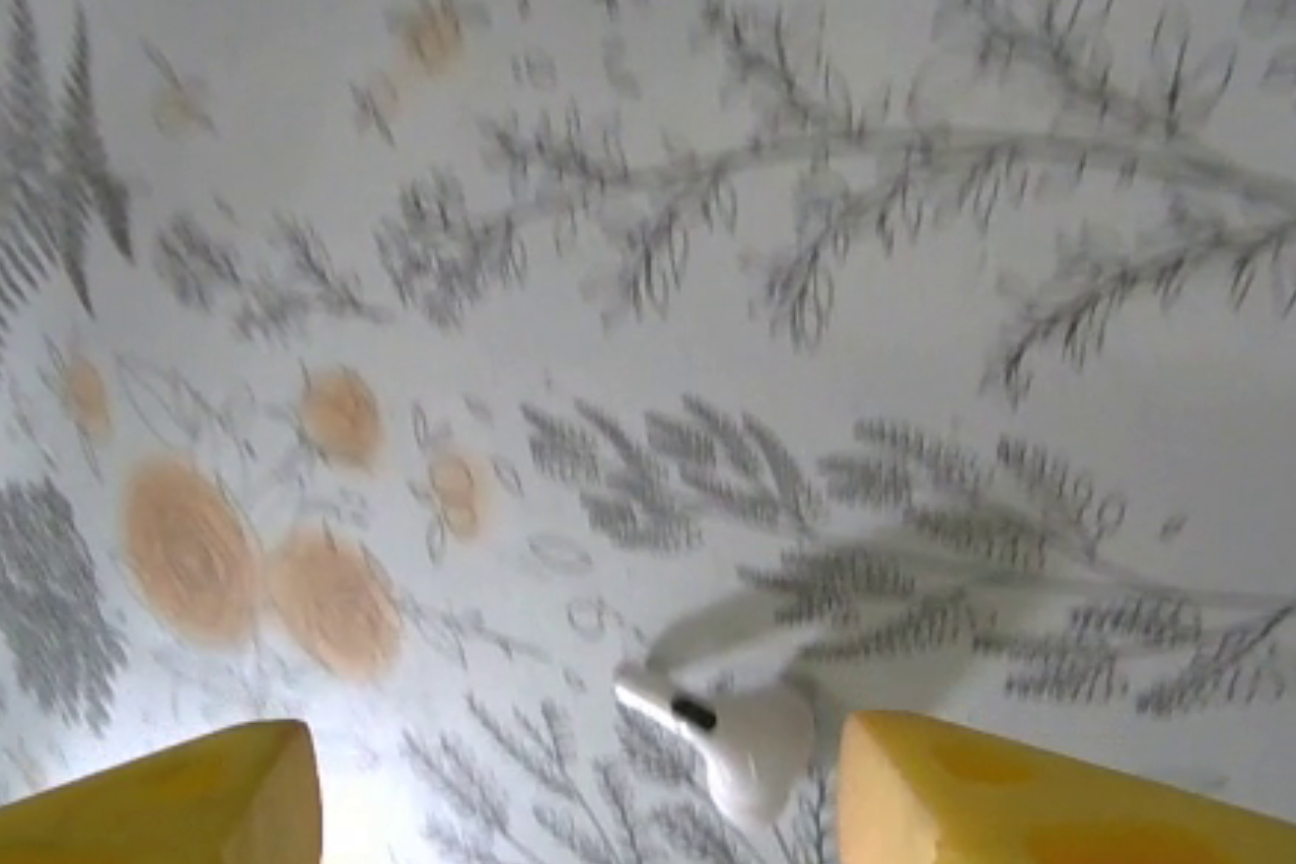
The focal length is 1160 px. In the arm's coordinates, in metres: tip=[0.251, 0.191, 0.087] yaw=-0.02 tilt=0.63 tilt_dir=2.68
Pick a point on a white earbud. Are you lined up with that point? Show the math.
White earbud: at (750, 738)
Spot straight below the gripper: (880, 504)
Offset right in the image ≈ -0.019 m
Offset up in the image ≈ -0.040 m
Image right, in the arm's axes = (cos(yaw), sin(yaw)) = (cos(-0.02), sin(-0.02)) = (1.000, -0.020)
Image up, in the arm's axes = (-sin(yaw), cos(yaw)) = (0.020, 1.000)
Move = offset right × image right + offset up × image up = -0.019 × (1.000, -0.020) + (-0.040) × (0.020, 1.000) = (-0.020, -0.040) m
Goal = tip + move = (0.251, 0.191) + (-0.020, -0.040) = (0.231, 0.151) m
Length of the move = √((-0.020)² + (-0.040)²) = 0.045 m
Lined up (within 0.02 m)? 0.045 ≥ 0.02, so no
